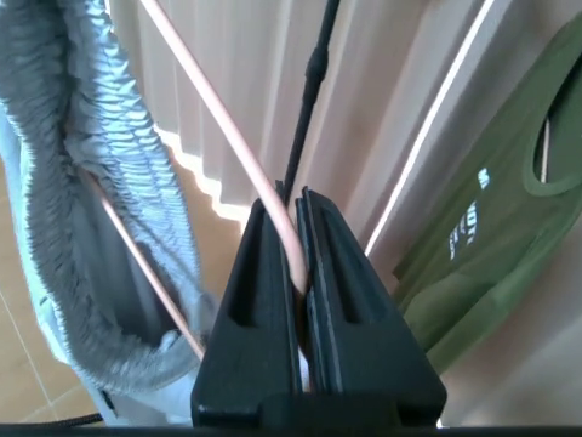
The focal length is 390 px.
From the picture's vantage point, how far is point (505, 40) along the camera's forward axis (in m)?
0.563

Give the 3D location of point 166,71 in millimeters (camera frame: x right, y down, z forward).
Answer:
(-396, -470, 1231)

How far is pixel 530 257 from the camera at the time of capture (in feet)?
1.019

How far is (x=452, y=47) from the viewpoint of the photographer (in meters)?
0.609

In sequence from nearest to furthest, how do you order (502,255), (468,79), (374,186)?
1. (502,255)
2. (468,79)
3. (374,186)

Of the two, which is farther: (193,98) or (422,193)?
(193,98)

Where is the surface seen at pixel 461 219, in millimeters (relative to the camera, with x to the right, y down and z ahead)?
(225, 1, 539)

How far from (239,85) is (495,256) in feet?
2.752

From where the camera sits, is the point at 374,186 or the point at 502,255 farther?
the point at 374,186

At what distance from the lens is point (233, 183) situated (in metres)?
1.329

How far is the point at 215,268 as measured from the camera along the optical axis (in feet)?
4.247

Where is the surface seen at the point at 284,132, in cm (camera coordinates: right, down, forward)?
(-1.8, -21.8, 101.0)

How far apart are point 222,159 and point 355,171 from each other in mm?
547

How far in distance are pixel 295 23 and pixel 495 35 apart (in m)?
0.389

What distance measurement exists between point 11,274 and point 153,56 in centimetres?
81.5

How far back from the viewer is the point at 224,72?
100.4 centimetres

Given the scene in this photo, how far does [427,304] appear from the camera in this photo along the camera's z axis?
42.0 centimetres

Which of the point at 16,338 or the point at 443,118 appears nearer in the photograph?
the point at 443,118

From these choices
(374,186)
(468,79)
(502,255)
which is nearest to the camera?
(502,255)

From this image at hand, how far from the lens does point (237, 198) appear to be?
1.379 m

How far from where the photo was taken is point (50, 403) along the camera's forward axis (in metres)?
0.924

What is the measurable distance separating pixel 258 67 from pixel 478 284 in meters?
0.795

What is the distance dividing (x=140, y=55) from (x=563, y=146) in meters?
1.317
